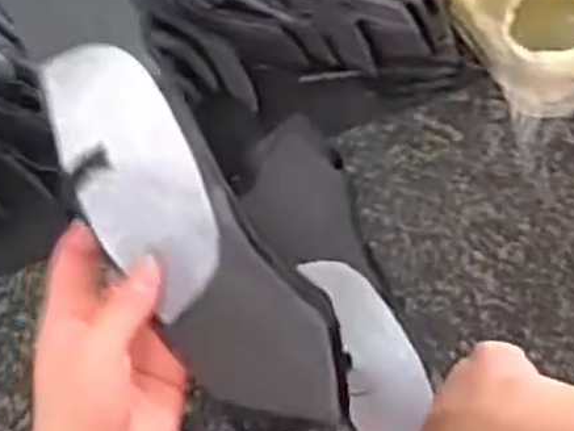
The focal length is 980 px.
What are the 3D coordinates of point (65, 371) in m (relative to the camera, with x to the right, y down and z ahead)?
(-0.101, 0.070, 0.462)

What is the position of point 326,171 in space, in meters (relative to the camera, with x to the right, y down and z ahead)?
(0.028, -0.031, 0.700)

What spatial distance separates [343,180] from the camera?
2.295 ft

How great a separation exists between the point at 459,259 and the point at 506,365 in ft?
0.57

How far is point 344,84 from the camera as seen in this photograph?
2.401ft

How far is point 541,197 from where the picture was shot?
27.23 inches

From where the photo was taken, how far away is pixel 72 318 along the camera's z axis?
47.1cm

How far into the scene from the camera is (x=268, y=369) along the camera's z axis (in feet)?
1.62

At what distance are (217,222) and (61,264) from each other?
0.08 meters

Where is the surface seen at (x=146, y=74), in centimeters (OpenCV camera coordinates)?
(-7.1, -7.2, 49.9)

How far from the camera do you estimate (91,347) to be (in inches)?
18.20

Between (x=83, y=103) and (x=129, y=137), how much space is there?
0.117 feet

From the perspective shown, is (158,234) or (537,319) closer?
(158,234)

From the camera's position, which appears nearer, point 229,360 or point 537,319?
point 229,360

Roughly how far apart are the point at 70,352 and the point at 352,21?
314 millimetres

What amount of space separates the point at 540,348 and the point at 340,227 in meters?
0.16

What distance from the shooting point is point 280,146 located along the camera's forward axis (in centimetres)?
70.1

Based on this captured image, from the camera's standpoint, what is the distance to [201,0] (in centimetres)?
65.2

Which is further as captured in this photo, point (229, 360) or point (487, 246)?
point (487, 246)

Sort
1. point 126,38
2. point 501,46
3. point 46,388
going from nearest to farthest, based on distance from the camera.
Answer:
point 46,388
point 126,38
point 501,46

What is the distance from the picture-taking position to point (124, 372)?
0.46 meters

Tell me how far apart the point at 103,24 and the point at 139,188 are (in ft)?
0.32

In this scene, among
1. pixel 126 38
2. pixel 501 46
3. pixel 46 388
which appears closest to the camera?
pixel 46 388
